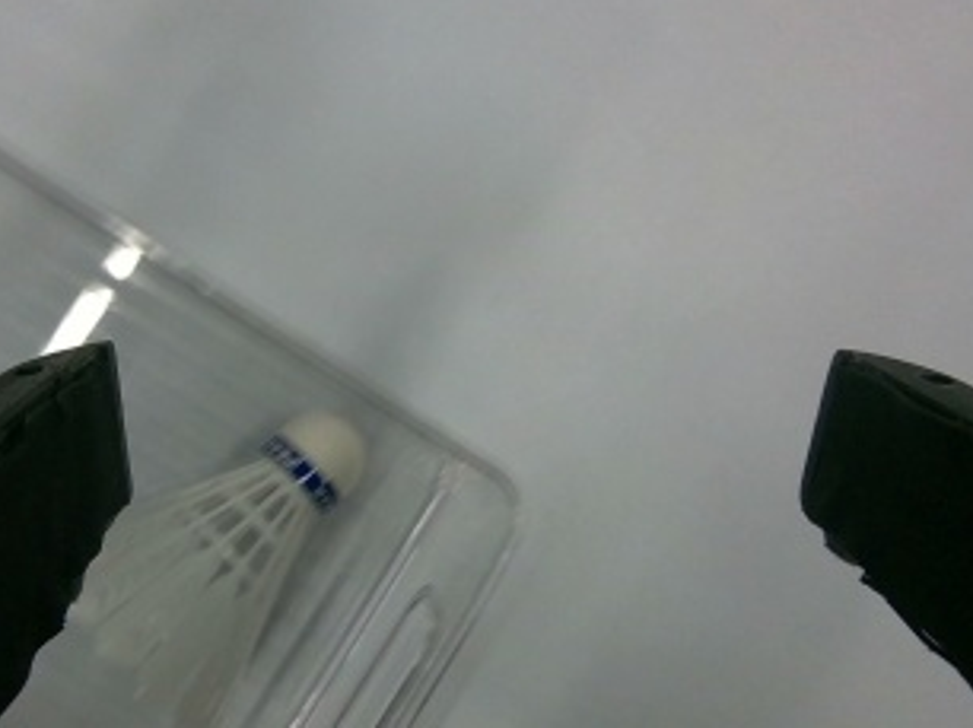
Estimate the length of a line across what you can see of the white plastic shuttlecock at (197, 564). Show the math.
Physical size: about 8.4 cm
Edge pixels: (134, 669), (279, 430)
Size in the image = sqrt((279 - 134)^2 + (669 - 430)^2) = 280 px
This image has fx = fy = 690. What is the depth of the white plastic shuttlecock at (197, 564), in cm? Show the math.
Depth = focal length * physical size / size in the image = 690 * 8.4 / 280 = 20.7 cm
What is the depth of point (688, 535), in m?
0.217
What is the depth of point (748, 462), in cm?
21.9
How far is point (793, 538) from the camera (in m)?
0.219
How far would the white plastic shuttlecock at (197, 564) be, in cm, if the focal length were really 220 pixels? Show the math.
Depth = focal length * physical size / size in the image = 220 * 8.4 / 280 = 6.6 cm
